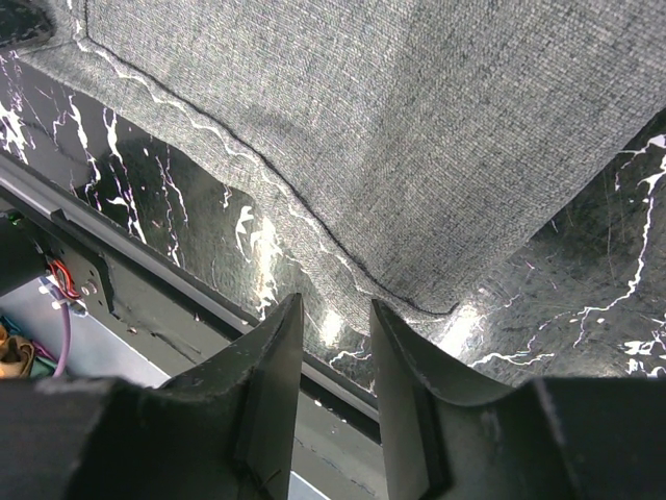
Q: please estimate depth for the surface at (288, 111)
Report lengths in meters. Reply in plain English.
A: By my estimate, the surface at (288, 111) is 0.168 meters from the camera.
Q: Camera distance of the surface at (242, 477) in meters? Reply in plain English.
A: Relative to the camera, the surface at (242, 477) sits at a depth of 0.066 meters.
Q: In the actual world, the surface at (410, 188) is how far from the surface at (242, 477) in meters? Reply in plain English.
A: Measured in 3D, the distance from the surface at (410, 188) to the surface at (242, 477) is 0.106 meters.
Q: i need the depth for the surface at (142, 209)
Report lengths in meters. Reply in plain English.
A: The camera is separated from the surface at (142, 209) by 0.276 meters.
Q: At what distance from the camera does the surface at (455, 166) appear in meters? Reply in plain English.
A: Relative to the camera, the surface at (455, 166) sits at a depth of 0.132 meters.
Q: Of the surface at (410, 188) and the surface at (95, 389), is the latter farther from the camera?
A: no
